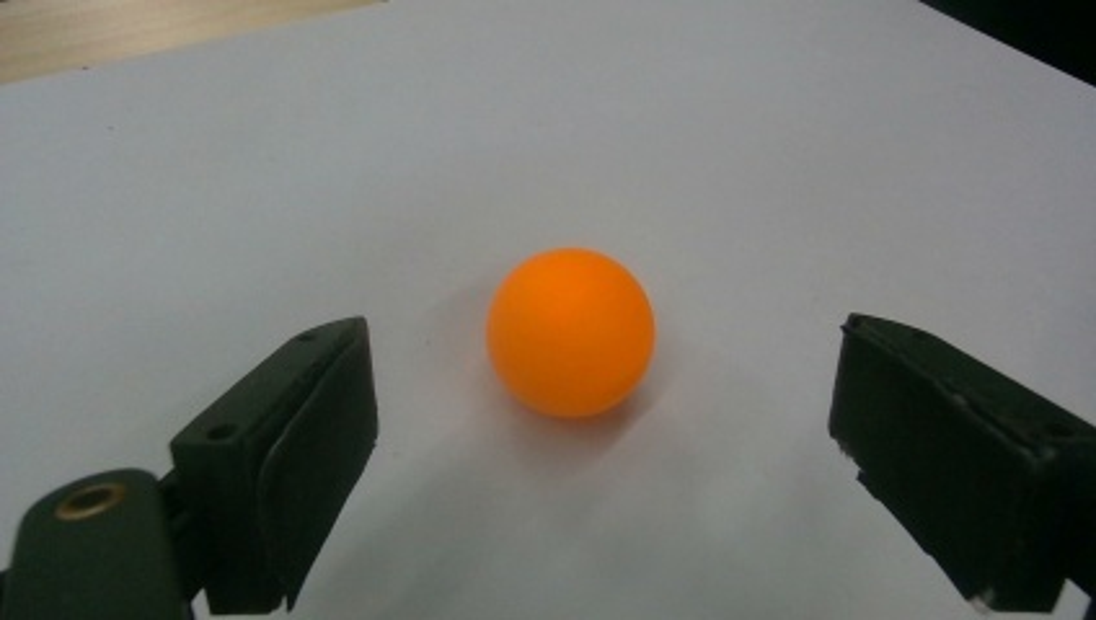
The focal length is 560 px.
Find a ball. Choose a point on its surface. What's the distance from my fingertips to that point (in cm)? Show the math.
Where the fingertips would meet: at (596, 347), depth ≈ 11.4 cm
Ball: at (572, 334), depth ≈ 11.9 cm
Ahead = object depth - fingertip depth = 11.9 - 11.4 = 0.5 cm
Right of the fingertips ≈ -0.4 cm
Down from the fingertips ≈ -0.2 cm
Straight-line distance = √(ahead² + right² + down²) = √(0.5² + (-0.4)² + (-0.2)²) = 0.7 cm
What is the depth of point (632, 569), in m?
0.123
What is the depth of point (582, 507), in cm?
13.0
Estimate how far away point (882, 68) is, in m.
0.277
